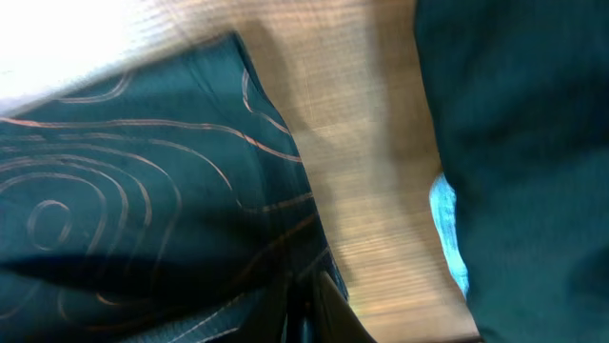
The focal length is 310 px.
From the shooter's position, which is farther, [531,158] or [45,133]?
[45,133]

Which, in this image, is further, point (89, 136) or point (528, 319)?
point (528, 319)

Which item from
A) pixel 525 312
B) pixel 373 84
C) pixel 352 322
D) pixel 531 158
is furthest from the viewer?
pixel 525 312

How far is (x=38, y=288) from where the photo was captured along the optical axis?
18.3 cm

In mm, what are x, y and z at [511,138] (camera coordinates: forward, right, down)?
(105, 72, -11)

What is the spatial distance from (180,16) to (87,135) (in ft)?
0.23

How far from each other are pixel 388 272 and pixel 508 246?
0.11 metres

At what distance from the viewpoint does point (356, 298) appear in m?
0.25

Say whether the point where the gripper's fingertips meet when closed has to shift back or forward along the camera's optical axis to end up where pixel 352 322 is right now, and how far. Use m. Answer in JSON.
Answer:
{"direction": "back", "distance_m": 0.034}

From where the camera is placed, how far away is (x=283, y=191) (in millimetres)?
156

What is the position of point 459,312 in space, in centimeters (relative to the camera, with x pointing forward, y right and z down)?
(28.3, 14.6, 13.1)

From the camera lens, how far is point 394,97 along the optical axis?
13.5 cm

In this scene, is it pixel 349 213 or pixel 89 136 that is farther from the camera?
pixel 349 213

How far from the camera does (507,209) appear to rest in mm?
117

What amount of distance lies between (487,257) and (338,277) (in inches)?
4.40

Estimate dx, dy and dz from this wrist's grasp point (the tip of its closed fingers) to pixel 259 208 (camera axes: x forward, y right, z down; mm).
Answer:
(64, -22, -16)

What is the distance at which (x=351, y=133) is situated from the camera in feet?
0.48

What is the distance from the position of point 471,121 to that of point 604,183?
53 mm

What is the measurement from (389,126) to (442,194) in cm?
4.6

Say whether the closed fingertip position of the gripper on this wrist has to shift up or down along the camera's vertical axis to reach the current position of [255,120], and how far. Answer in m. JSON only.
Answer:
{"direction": "up", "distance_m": 0.057}

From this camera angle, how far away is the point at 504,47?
0.10 metres

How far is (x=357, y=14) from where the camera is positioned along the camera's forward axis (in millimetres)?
112

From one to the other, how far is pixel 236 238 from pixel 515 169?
131mm

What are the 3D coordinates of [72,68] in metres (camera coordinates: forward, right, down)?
(0.116, -0.087, -0.039)

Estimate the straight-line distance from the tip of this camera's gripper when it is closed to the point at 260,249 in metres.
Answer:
0.08

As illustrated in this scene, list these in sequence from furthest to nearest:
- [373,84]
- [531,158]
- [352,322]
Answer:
1. [373,84]
2. [531,158]
3. [352,322]

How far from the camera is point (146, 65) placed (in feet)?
0.39
